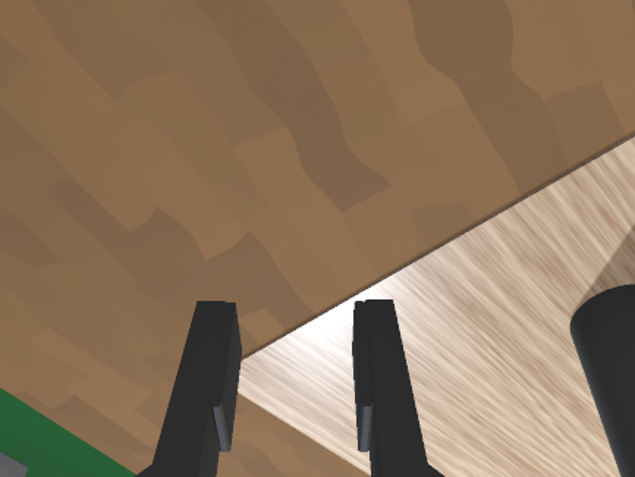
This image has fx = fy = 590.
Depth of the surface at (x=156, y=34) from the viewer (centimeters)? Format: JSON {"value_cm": 18.3}
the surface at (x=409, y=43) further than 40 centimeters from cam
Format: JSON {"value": false}
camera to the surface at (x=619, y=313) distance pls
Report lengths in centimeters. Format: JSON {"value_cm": 23.2}
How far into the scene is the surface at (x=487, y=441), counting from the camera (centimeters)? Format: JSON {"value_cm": 32.3}
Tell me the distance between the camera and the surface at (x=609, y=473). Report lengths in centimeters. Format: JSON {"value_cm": 33.9}
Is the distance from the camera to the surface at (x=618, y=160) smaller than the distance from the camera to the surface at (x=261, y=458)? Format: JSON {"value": true}
